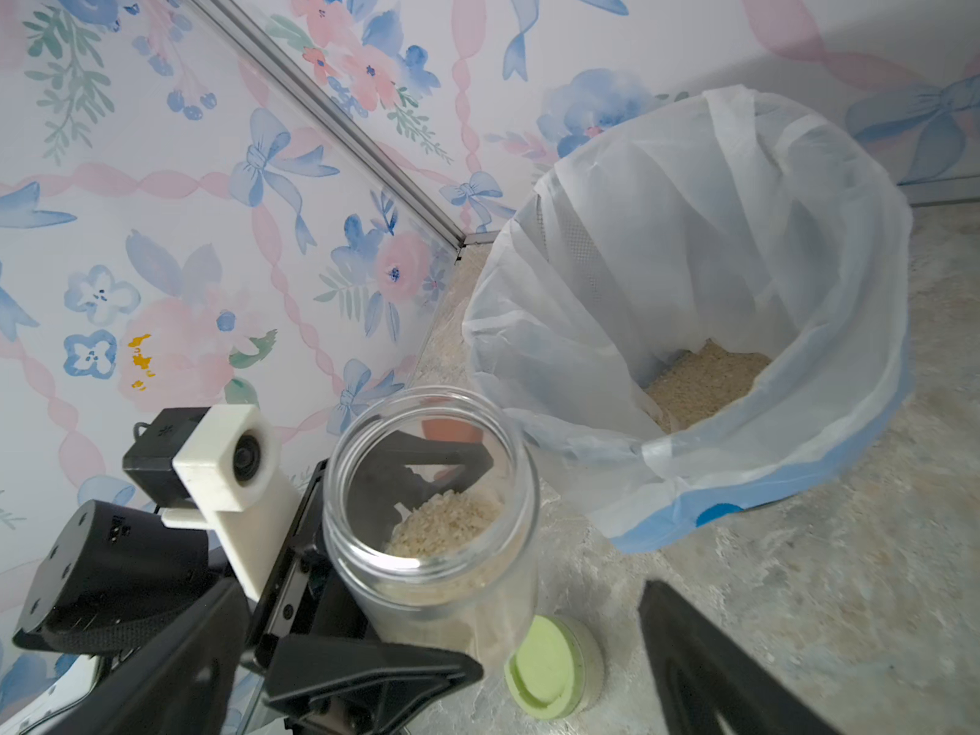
Q1. Suppose a robot must pull the white liner, not push it, so it lines up with the image centre. Which side of the white liner should the gripper hold, right or left?
A1. left

Q2. With the camera turning rightward, would whatever is at the centre of the current view leave the shot earlier or later than the white liner?
A2. earlier

Q3. If the picture loses rows of pixels from its bottom, does the white liner outlast the green-lidded jar?
A3. yes

